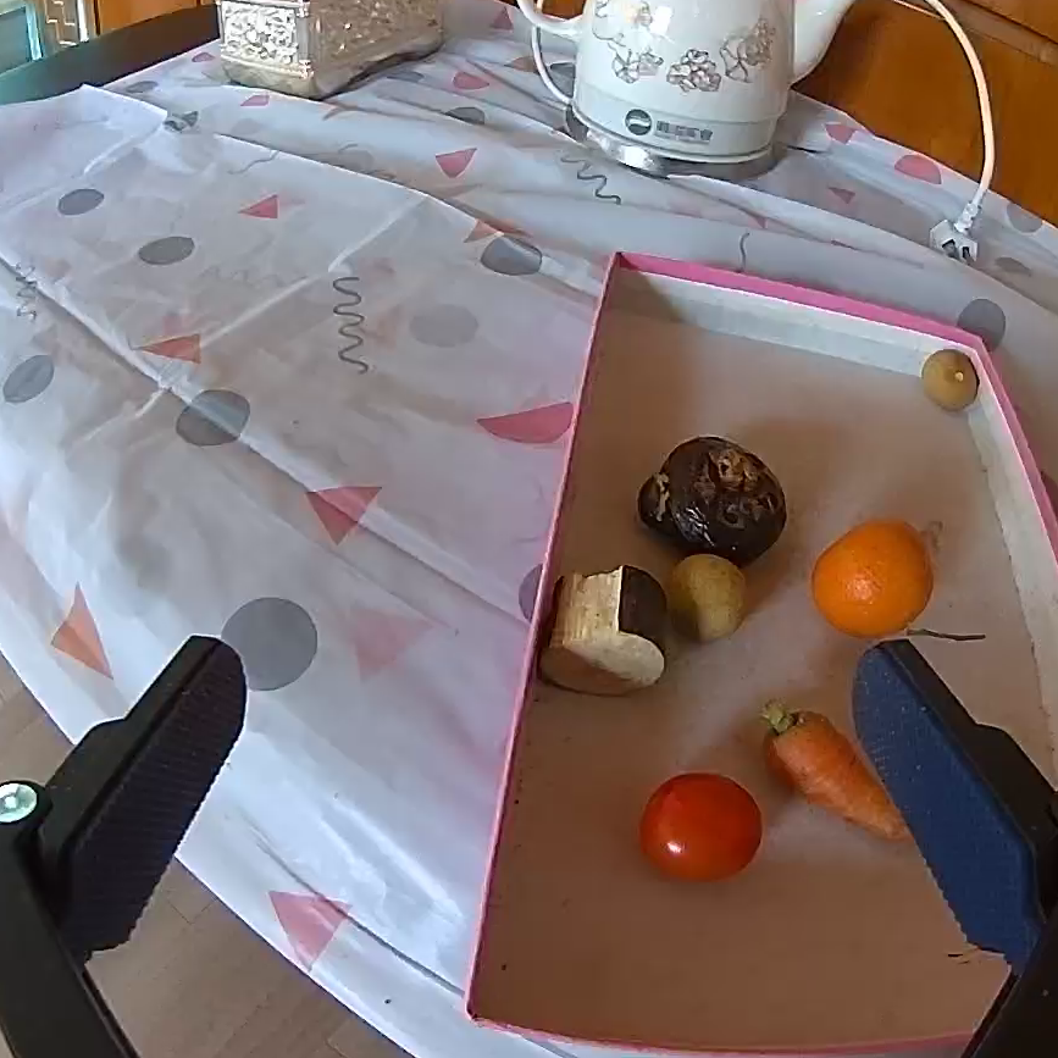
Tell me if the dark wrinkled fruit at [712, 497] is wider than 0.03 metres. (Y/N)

Y.

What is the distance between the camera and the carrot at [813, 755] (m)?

0.176 metres.

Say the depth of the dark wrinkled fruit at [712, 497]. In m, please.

0.233 metres.

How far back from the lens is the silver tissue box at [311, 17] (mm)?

467 millimetres.

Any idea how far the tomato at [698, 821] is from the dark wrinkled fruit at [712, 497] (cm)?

10.4 centimetres.

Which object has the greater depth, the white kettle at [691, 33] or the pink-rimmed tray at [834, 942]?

The white kettle.

